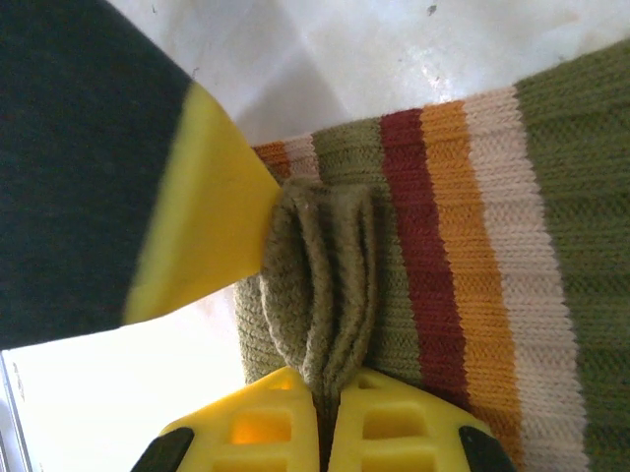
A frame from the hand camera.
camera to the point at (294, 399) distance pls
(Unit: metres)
roughly 0.073 m

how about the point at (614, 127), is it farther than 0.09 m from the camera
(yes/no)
no

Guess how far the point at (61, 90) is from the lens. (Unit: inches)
roughly 1.8 in

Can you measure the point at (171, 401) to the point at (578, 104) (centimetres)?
roughly 14.5 cm

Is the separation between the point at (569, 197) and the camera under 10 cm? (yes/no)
yes

